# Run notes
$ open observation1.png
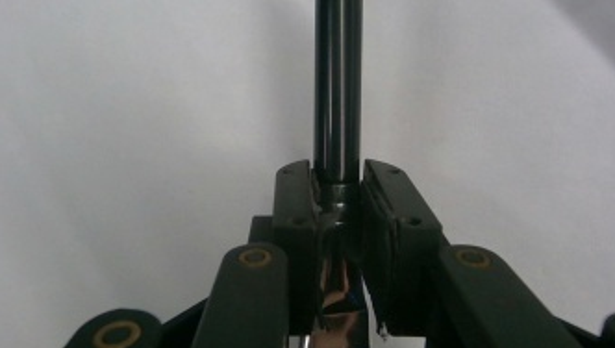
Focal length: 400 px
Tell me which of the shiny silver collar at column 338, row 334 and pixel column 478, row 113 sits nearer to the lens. the shiny silver collar at column 338, row 334
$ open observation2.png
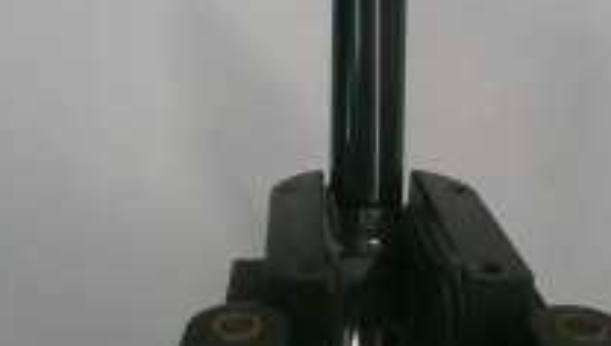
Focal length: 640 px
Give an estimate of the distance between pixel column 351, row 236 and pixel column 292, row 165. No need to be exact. roughly 4 inches
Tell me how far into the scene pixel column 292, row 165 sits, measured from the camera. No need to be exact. roughly 7 inches
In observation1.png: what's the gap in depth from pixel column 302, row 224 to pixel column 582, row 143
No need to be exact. roughly 2 inches
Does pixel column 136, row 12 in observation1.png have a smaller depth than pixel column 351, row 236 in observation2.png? no
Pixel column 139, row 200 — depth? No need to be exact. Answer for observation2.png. roughly 7 inches
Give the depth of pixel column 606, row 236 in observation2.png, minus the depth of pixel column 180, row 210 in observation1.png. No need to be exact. 1 inch
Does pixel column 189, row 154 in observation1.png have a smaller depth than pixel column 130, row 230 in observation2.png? yes
